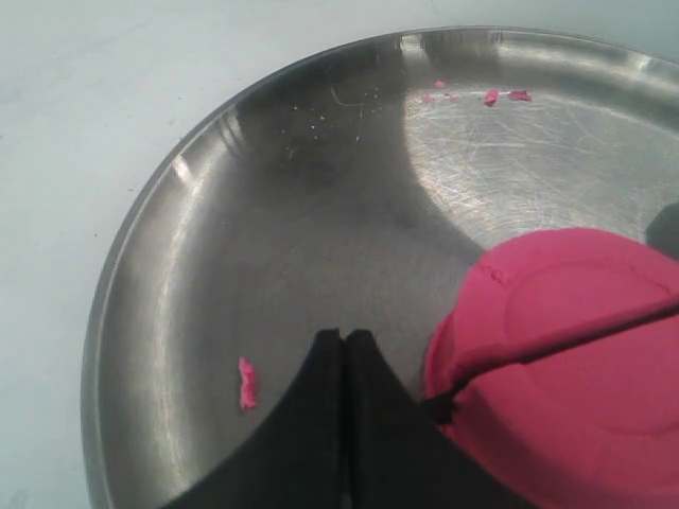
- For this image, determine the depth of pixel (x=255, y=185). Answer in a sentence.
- By my estimate, pixel (x=255, y=185) is 19 cm from the camera.
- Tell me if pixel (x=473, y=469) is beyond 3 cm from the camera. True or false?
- true
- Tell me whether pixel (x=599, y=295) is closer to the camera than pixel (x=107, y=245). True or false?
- true
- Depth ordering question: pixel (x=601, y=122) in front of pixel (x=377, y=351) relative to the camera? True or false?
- false
